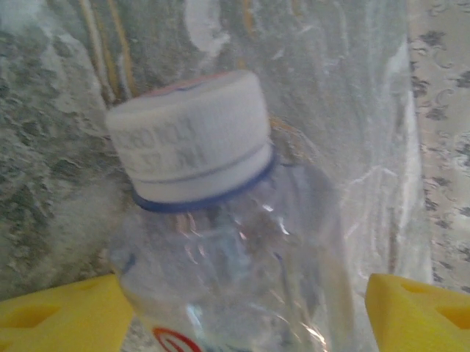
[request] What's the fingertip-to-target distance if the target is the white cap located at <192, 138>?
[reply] Approximately 5.2 cm.
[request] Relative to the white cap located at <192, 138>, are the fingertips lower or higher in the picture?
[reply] Lower.
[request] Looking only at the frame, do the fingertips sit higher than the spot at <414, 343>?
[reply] Yes.
